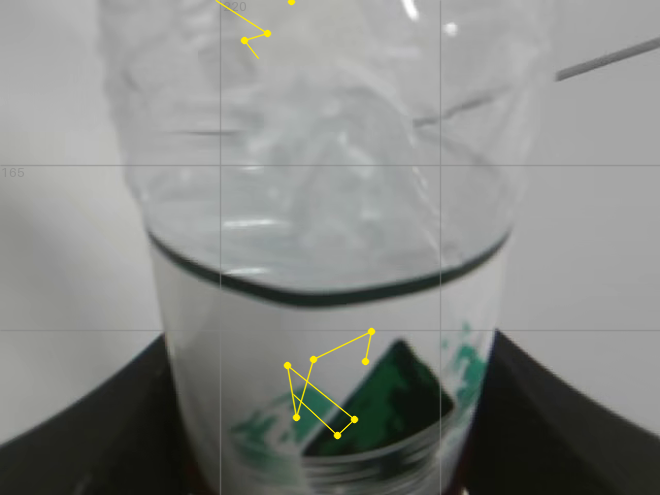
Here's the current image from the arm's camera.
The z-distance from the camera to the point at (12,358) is 0.166 metres.
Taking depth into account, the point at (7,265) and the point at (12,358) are 0.031 metres apart.
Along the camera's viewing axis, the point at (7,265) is 0.174 metres out.
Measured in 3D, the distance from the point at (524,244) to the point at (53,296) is 0.272 metres.
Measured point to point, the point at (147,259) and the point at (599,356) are 0.268 metres apart.
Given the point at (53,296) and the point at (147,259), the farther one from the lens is the point at (147,259).
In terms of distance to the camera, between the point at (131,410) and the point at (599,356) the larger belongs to the point at (599,356).
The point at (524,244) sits 0.334 metres from the camera.
